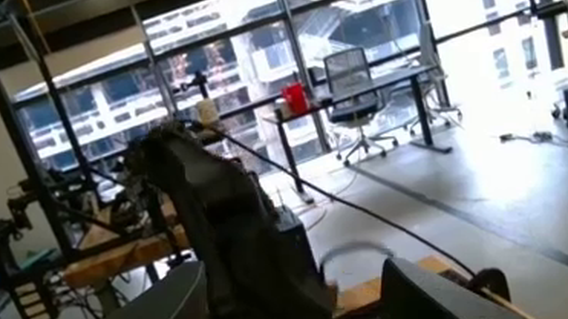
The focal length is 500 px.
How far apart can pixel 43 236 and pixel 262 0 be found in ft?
10.38

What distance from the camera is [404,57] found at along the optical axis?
15.728 feet

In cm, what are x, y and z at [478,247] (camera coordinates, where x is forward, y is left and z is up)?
(272.8, -104.9, -47.9)

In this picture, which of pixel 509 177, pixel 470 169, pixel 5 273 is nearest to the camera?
pixel 5 273

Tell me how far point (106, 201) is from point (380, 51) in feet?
10.44

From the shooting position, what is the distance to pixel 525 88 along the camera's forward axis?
15.096ft

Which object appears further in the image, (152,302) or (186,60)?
(186,60)

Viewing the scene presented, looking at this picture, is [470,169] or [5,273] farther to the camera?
[470,169]

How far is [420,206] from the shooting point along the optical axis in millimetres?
3547

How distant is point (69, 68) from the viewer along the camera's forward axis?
13.991ft

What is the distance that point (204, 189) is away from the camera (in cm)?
53.8

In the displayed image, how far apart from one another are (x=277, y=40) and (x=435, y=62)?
145.8 cm

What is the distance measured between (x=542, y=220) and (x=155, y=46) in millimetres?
3271

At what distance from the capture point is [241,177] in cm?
55.0

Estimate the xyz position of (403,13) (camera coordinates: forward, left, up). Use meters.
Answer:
(4.743, -1.081, 1.326)

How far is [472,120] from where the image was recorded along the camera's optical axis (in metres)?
4.84

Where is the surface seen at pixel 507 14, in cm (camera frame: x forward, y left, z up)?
(472.8, -201.1, 129.8)

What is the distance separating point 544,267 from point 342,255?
115.8 cm

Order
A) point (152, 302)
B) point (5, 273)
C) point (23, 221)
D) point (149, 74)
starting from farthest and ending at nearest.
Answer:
point (149, 74), point (23, 221), point (5, 273), point (152, 302)

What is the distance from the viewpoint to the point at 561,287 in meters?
2.16

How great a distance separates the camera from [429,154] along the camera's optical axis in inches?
184.25

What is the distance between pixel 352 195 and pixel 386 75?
1.27 m

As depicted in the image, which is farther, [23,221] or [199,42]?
[199,42]
